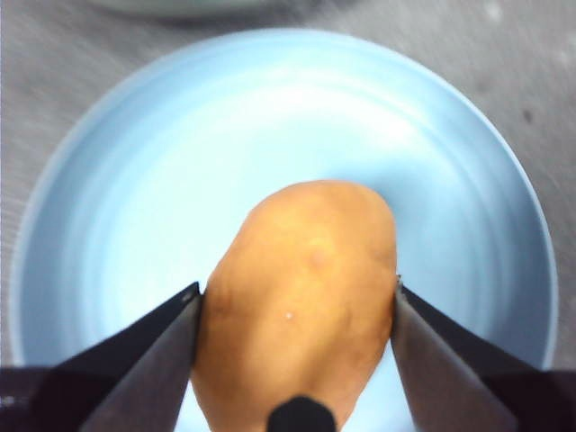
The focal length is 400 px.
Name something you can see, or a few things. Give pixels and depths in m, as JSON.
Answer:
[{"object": "light-blue plate", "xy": [136, 180], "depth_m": 0.176}, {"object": "orange-brown potato", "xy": [301, 288], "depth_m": 0.100}]

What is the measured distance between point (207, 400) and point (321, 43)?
0.139 m

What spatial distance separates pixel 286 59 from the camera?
17.4 cm

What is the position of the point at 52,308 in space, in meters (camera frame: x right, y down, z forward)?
(-0.095, 0.037, 0.161)

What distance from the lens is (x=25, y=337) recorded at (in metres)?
0.152

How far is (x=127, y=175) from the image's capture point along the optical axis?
0.575ft

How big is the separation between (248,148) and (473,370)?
129 mm

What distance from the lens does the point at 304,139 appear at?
0.593 feet

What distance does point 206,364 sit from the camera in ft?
0.347

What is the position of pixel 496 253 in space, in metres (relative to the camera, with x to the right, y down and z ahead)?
(0.081, 0.016, 0.164)

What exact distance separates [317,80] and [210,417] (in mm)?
136

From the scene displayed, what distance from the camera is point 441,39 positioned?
19.4 cm

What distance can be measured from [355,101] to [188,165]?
0.078 m

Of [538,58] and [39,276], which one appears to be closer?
[39,276]

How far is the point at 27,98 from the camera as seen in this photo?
193 mm

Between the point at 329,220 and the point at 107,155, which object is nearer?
the point at 329,220

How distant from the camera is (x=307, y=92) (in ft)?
0.590
